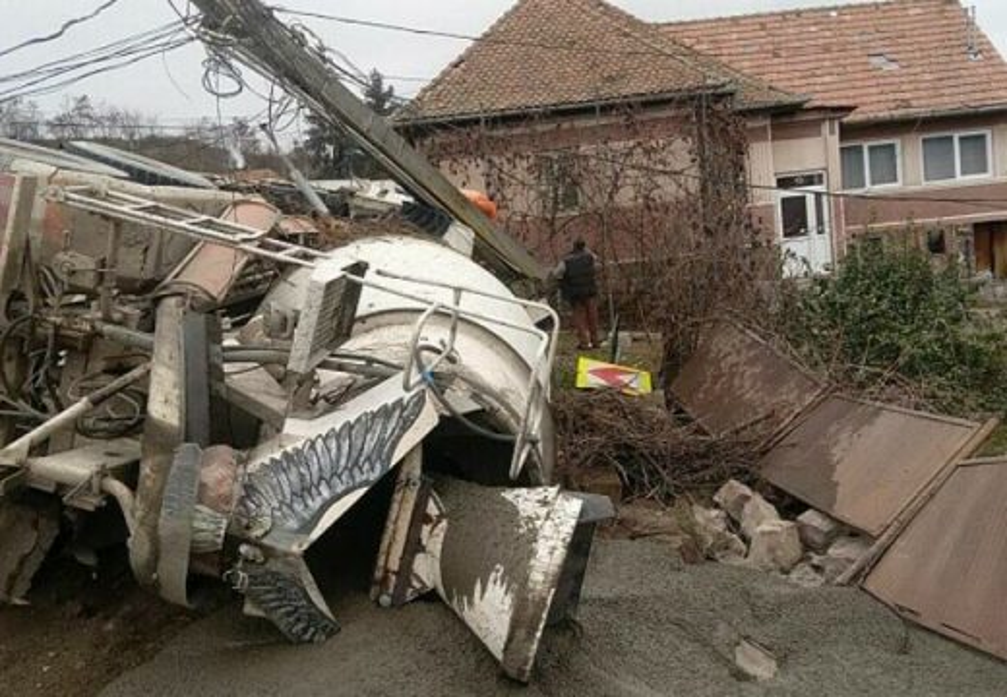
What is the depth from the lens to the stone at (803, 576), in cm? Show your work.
Edges: (786, 577), (824, 577)
True size parallel to the image plane ≈ 20.9 cm
Size in pixels = 824 − 786 = 38 px
Focal length ≈ 1020 px
Distance from the camera = focal length × true size / size in pixels = 1020 × 20.9 / 38 = 561.0 cm
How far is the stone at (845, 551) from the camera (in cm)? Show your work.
Edges: (826, 549), (868, 549)
True size parallel to the image plane ≈ 23.4 cm
Size in pixels = 868 − 826 = 42 px
Distance from the camera = focal length × true size / size in pixels = 1020 × 23.4 / 42 = 568.3 cm
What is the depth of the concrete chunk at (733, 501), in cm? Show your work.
Edges: (749, 487), (729, 517)
True size parallel to the image plane ≈ 24.0 cm
Size in pixels = √((749 − 729)² + (517 − 487)²) = 36 px
Distance from the camera = focal length × true size / size in pixels = 1020 × 24.0 / 36 = 680.0 cm
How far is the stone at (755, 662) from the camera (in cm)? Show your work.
Edges: (733, 647), (775, 675)
True size parallel to the image plane ≈ 21.6 cm
Size in pixels = √((775 − 733)² + (675 − 647)²) = 50 px
Distance from the camera = focal length × true size / size in pixels = 1020 × 21.6 / 50 = 440.6 cm
